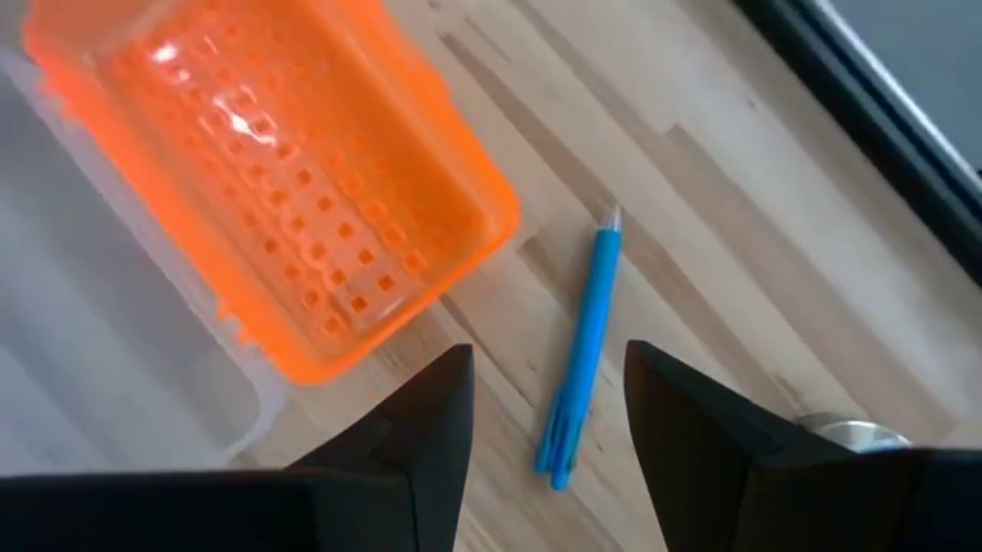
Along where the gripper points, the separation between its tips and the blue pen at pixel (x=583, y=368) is 11.8cm.
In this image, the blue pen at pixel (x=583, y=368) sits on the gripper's right.
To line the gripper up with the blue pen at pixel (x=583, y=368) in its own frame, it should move 3.1cm to the right and 7.3cm down.
